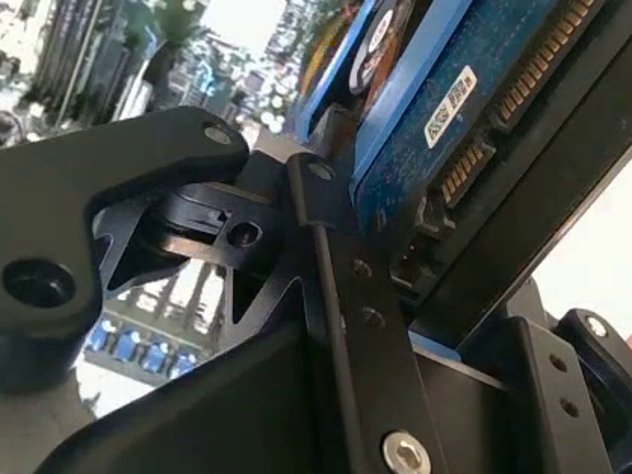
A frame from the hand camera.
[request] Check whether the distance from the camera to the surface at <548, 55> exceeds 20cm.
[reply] no
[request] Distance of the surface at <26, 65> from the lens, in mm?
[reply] 440
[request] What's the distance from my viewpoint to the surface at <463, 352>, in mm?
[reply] 108
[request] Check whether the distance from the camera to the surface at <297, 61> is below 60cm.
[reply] yes
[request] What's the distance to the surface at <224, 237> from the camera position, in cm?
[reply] 10.4
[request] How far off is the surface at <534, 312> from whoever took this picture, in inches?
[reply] 4.3
